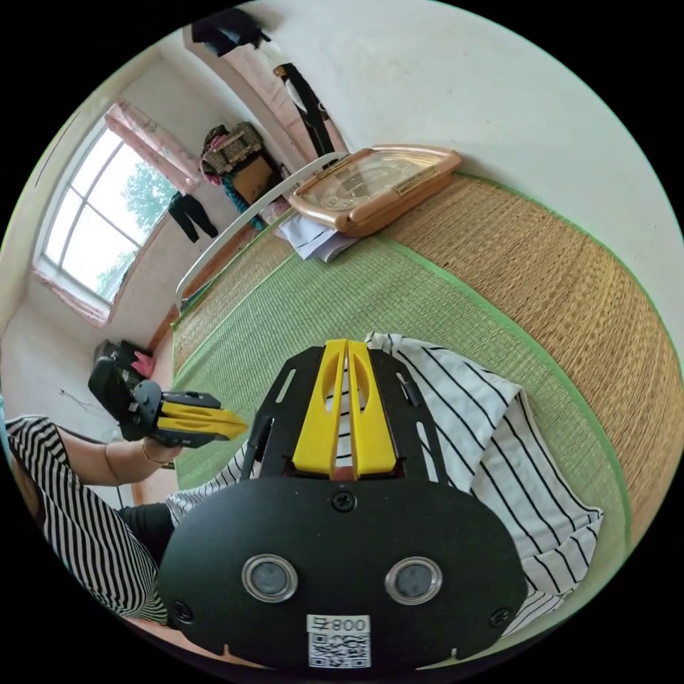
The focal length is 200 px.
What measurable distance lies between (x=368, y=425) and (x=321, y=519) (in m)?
0.038

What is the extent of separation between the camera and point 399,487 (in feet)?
0.154

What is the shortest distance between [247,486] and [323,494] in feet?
0.072

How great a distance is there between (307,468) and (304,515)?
0.018 metres

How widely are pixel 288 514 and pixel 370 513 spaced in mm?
21

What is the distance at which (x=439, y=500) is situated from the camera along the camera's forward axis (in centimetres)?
4.3

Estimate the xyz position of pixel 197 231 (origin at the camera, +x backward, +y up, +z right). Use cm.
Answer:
(-220.0, 174.2, -223.6)

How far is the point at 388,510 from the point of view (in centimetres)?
4.2

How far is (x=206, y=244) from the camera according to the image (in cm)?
238.2

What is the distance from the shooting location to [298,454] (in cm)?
6.1

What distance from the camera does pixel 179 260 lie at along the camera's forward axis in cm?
229.2

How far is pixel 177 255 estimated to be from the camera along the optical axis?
223.3 cm

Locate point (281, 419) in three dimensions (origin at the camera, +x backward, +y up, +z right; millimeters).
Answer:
(-71, -27, -25)

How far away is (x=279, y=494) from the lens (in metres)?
0.044

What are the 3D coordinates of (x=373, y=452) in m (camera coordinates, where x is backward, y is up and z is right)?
(-0.063, -0.036, 0.010)

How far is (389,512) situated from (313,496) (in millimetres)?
21

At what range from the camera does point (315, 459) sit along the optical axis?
6.0 cm

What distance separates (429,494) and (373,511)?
17 mm
